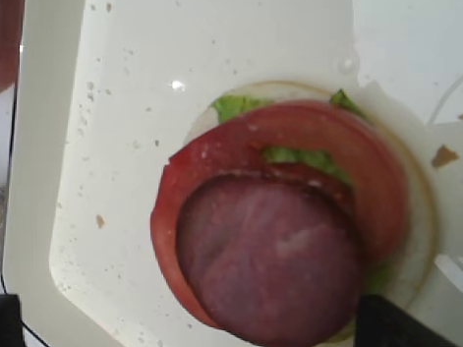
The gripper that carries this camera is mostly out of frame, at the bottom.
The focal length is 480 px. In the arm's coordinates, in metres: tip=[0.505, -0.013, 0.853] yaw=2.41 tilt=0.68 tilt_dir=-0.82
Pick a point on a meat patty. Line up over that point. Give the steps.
Meat patty: at (266, 259)
Spot straight below the gripper: (258, 282)
Offset right in the picture ≈ 0.002 m
Offset up in the picture ≈ 0.008 m
Picture right, in the arm's axes = (cos(yaw), sin(yaw)) = (cos(2.41), sin(2.41)) = (-0.744, 0.668)
Picture up, in the arm's axes = (-sin(yaw), cos(yaw)) = (-0.668, -0.744)
Move = offset right · picture right + offset up · picture up = 0.002 · (-0.744, 0.668) + 0.008 · (-0.668, -0.744) = (-0.007, -0.005) m
New position = tip + move = (0.505, -0.013) + (-0.007, -0.005) = (0.498, -0.018) m
Length of the move = √((-0.007)² + (-0.005)²) = 0.009 m
Already lined up (within 0.02 m)? 0.009 < 0.02, so yes
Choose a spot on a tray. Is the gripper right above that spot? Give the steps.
Tray: at (108, 127)
Spot straight below the gripper: (258, 282)
Offset right in the picture ≈ -0.100 m
Offset up in the picture ≈ 0.032 m
Picture right, in the arm's axes = (cos(yaw), sin(yaw)) = (cos(2.41), sin(2.41)) = (-0.744, 0.668)
Picture up, in the arm's axes = (-sin(yaw), cos(yaw)) = (-0.668, -0.744)
Move = offset right · picture right + offset up · picture up = -0.100 · (-0.744, 0.668) + 0.032 · (-0.668, -0.744) = (0.053, -0.091) m
New position = tip + move = (0.505, -0.013) + (0.053, -0.091) = (0.558, -0.104) m
Length of the move = √(0.053² + (-0.091)²) = 0.105 m
Lined up (within 0.02 m)? 0.105 ≥ 0.02, so no
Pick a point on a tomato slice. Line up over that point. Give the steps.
Tomato slice: at (345, 161)
Spot straight below the gripper: (258, 282)
Offset right in the picture ≈ 0.017 m
Offset up in the picture ≈ 0.038 m
Picture right, in the arm's axes = (cos(yaw), sin(yaw)) = (cos(2.41), sin(2.41)) = (-0.744, 0.668)
Picture up, in the arm's axes = (-sin(yaw), cos(yaw)) = (-0.668, -0.744)
Move = offset right · picture right + offset up · picture up = 0.017 · (-0.744, 0.668) + 0.038 · (-0.668, -0.744) = (-0.038, -0.017) m
New position = tip + move = (0.505, -0.013) + (-0.038, -0.017) = (0.467, -0.030) m
Length of the move = √((-0.038)² + (-0.017)²) = 0.042 m
Already lined up (within 0.02 m)? 0.042 ≥ 0.02, so no
